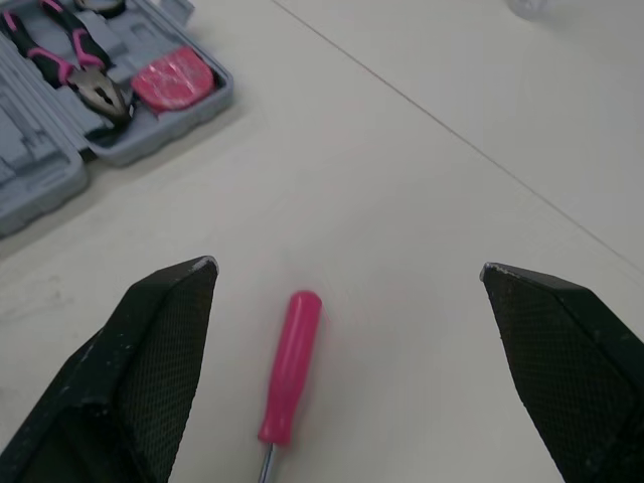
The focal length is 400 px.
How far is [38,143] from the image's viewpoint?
0.904ft

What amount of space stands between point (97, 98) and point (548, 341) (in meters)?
0.330

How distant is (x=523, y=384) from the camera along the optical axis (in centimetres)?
8.4

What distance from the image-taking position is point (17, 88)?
11.41 inches

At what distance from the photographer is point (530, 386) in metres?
0.081

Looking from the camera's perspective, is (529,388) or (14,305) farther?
(14,305)

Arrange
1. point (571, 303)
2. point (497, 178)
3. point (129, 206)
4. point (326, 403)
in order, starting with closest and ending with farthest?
1. point (571, 303)
2. point (326, 403)
3. point (129, 206)
4. point (497, 178)

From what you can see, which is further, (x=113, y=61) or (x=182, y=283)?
(x=113, y=61)

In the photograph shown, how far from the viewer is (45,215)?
265 millimetres

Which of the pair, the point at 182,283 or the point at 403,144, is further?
the point at 403,144

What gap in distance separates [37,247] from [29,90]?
12.4 cm

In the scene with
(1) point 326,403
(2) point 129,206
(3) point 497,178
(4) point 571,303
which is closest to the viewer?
(4) point 571,303

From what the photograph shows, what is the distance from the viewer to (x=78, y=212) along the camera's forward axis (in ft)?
0.883

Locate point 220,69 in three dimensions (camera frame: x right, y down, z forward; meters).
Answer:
(-0.081, -0.138, 0.311)

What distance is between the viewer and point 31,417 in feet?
0.174

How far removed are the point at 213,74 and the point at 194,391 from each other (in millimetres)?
293

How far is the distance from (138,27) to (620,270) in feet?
1.428

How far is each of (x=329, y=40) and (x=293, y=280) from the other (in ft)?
0.815

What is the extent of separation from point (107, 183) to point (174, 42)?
144 millimetres

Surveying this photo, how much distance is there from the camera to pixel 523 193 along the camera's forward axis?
1.015ft

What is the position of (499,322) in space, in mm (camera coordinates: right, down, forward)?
(43, 19, 96)

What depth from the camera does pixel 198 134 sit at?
0.307m

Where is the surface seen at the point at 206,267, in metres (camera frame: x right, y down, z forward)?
(-0.027, 0.005, 0.091)
